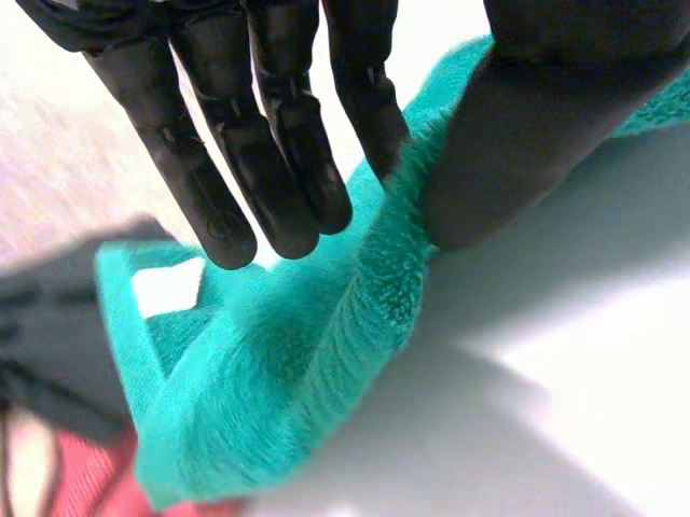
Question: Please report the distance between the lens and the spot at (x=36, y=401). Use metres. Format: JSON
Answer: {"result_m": 0.231}

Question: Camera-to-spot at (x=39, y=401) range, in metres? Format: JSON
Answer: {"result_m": 0.231}

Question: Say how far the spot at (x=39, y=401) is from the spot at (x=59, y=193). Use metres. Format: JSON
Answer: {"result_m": 0.405}

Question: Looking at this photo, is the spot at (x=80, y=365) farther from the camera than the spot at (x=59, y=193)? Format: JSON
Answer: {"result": false}

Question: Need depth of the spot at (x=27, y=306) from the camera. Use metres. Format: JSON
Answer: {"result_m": 0.255}

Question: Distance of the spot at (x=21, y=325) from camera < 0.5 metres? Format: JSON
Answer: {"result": true}

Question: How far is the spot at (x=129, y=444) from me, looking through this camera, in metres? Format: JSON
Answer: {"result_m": 0.242}

